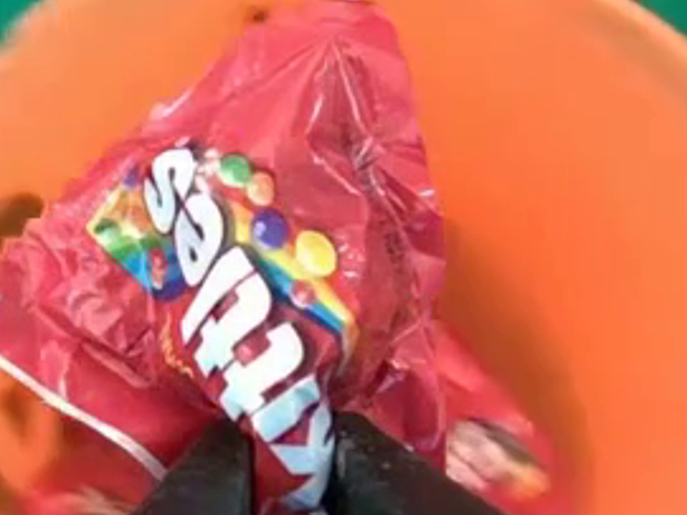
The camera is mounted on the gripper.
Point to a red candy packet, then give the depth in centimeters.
(264, 254), 10.5 cm
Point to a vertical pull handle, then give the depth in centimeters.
Not in the image.
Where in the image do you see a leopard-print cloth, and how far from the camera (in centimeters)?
Not in frame.
